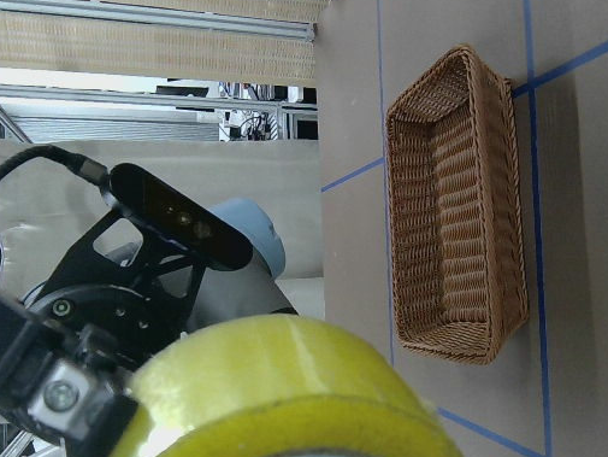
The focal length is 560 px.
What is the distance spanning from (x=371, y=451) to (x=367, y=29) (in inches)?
38.31

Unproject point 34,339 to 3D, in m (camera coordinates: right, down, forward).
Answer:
(-0.092, 0.038, 0.194)

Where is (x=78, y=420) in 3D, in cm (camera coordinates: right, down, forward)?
(-7.4, 6.3, 18.5)

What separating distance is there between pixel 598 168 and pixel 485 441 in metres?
0.37

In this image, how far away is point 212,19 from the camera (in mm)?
1316

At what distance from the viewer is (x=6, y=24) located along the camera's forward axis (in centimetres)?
166.3

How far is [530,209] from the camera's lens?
0.59 meters

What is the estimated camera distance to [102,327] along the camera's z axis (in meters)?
0.29

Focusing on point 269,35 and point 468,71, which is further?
point 269,35

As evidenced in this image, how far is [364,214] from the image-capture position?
1073mm

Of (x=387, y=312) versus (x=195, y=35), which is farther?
(x=195, y=35)

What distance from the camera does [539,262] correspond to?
0.57 meters

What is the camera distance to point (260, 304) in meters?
0.36

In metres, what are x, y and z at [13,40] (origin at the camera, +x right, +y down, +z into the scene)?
(-0.845, -0.548, 1.689)

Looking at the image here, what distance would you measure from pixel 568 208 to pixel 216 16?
3.363 feet

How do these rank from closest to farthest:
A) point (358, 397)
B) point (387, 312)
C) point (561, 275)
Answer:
point (358, 397)
point (561, 275)
point (387, 312)

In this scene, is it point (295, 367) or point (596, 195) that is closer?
point (295, 367)

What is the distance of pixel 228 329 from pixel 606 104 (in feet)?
1.41

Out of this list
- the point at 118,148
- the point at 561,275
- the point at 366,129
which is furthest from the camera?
the point at 118,148

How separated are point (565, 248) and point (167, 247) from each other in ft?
1.33

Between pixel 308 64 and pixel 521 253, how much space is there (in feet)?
4.92

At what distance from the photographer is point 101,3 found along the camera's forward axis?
1.26 meters

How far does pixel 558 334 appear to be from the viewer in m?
0.55
